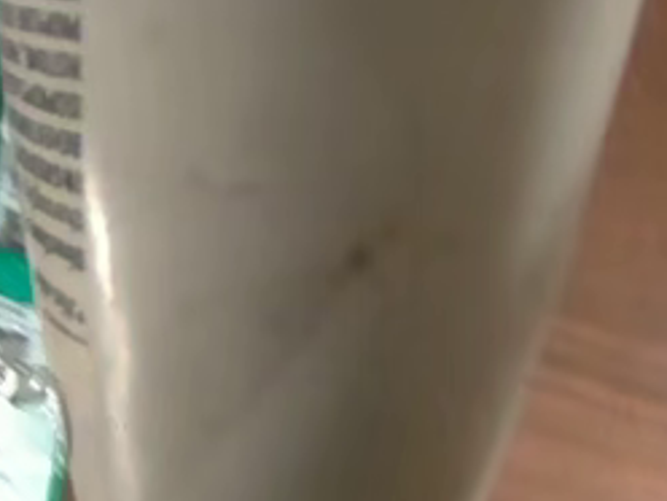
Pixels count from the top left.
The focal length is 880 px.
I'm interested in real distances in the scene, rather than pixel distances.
Operator: Can you estimate how far the spot at (654, 68) is from the spot at (636, 179)?
Robot: 0.037m
Operator: Quick one: depth of the spot at (619, 373)?
Robot: 0.318m
Operator: I'd like to know the distance between the spot at (595, 383) and the spot at (619, 373).
Robot: 0.009m
Operator: What depth does the camera see the spot at (636, 179) at?
Robot: 0.304m
Operator: how far away is the spot at (654, 82) from the spot at (547, 483)
Robot: 0.149m
Operator: Say the depth of the spot at (630, 219).
Robot: 0.307m
